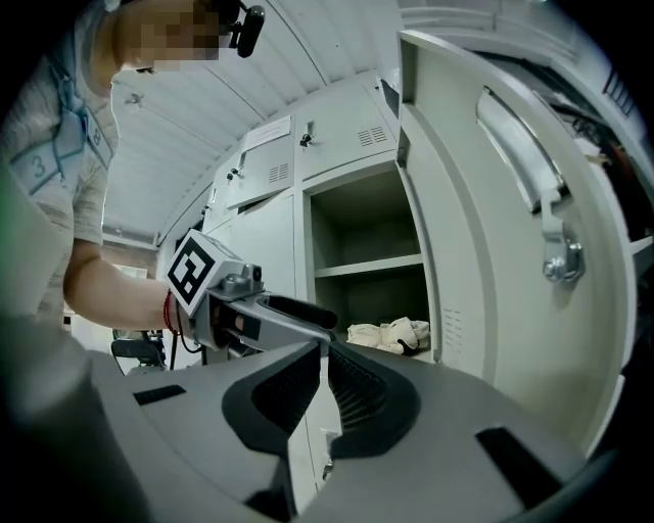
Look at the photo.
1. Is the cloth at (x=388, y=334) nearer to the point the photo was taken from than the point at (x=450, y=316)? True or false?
false
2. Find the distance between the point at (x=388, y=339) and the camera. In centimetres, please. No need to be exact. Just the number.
29
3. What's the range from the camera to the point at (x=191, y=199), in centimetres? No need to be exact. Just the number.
198
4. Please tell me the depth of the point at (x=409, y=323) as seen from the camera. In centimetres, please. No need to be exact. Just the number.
30
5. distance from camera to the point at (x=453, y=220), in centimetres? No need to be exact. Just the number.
16
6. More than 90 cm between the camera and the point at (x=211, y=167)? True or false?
true
